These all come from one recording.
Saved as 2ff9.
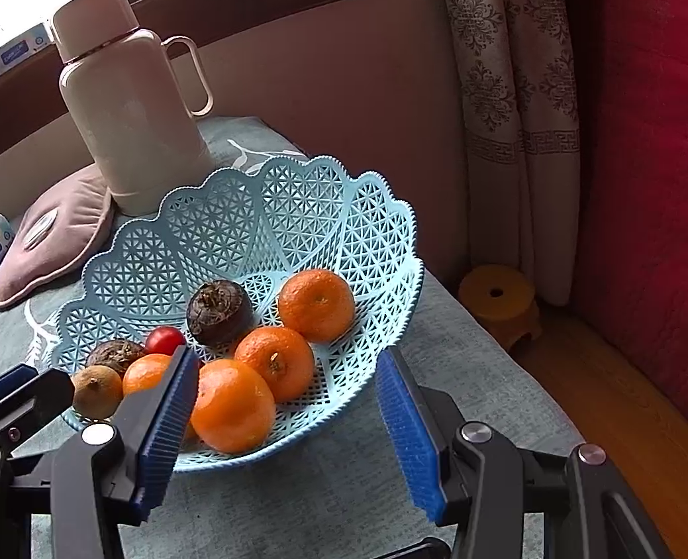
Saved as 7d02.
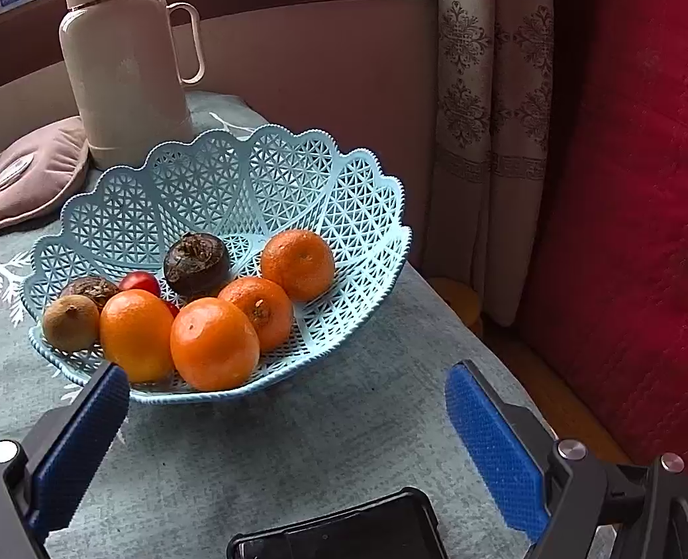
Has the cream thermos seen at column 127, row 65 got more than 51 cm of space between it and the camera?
no
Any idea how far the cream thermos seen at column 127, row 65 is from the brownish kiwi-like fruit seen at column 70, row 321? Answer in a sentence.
The brownish kiwi-like fruit seen at column 70, row 321 lies at a distance from the cream thermos seen at column 127, row 65 of about 29.4 cm.
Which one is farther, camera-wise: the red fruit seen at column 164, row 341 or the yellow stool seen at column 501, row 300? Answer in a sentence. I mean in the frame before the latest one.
Between the yellow stool seen at column 501, row 300 and the red fruit seen at column 164, row 341, the one that lies farther from the camera is the yellow stool.
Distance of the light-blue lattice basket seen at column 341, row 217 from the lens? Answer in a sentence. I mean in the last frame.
The distance between the camera and the light-blue lattice basket seen at column 341, row 217 comes out to 25.5 cm.
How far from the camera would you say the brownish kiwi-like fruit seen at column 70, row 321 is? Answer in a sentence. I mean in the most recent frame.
The camera is separated from the brownish kiwi-like fruit seen at column 70, row 321 by 14.8 cm.
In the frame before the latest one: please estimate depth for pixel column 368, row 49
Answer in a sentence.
The picture puts pixel column 368, row 49 at a depth of 68.1 cm.
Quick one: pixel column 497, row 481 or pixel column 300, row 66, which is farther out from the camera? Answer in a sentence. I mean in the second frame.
Of the pair pixel column 300, row 66 and pixel column 497, row 481, the one farther out is pixel column 300, row 66.
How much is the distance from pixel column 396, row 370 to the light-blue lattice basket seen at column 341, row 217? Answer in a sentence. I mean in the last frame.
The real-world distance between pixel column 396, row 370 and the light-blue lattice basket seen at column 341, row 217 is approximately 10.7 cm.
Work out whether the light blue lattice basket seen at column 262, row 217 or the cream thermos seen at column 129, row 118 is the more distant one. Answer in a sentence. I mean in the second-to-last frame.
Comparing the light blue lattice basket seen at column 262, row 217 with the cream thermos seen at column 129, row 118, the object at greater depth is the cream thermos.
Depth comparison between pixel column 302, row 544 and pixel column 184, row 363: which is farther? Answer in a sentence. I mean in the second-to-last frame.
Of pixel column 302, row 544 and pixel column 184, row 363, the more remote from the camera is pixel column 302, row 544.
